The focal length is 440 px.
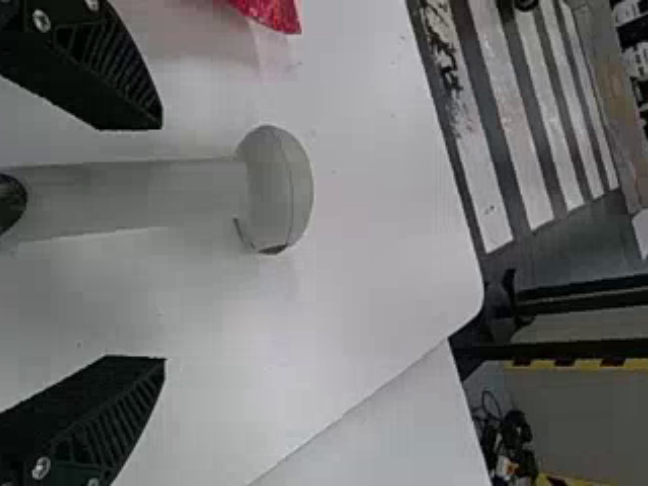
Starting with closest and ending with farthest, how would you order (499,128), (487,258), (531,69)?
(487,258) < (499,128) < (531,69)

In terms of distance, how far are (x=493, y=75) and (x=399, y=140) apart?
2803 mm

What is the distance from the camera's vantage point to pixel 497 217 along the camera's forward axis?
2463mm

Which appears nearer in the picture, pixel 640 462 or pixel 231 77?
pixel 231 77

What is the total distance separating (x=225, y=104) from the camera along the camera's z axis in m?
0.293

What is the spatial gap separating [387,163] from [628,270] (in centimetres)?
535.3

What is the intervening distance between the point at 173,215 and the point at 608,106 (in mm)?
6661

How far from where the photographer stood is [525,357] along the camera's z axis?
4.268ft

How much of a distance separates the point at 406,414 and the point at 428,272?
139 mm

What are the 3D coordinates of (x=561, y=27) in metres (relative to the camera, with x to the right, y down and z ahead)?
(2.496, -2.267, 4.563)

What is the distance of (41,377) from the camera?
0.195m

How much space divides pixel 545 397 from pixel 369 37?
2090 millimetres

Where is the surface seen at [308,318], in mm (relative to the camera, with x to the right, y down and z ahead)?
(-11, 54, 312)

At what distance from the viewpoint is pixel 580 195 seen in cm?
383.7

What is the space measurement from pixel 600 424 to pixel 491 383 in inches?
18.31

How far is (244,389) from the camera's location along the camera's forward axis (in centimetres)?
26.5

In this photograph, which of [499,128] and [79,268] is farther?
[499,128]

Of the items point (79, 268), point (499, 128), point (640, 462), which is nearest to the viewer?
point (79, 268)

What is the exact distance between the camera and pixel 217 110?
287mm

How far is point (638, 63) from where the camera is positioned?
7.081m

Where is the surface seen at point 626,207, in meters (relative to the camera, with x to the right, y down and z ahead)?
(3.654, -0.428, 5.260)

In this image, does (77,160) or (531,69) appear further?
(531,69)

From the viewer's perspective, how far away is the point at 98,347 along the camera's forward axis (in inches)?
8.39
